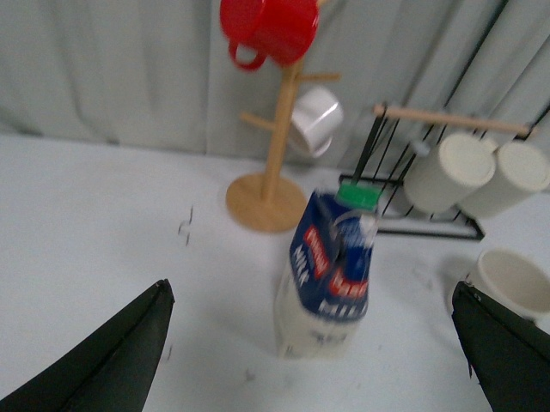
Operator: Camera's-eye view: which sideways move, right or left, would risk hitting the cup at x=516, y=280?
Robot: right
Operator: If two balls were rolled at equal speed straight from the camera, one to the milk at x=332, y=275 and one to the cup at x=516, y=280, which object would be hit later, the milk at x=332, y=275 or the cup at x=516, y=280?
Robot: the cup
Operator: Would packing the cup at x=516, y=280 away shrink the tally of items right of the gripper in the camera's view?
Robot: yes
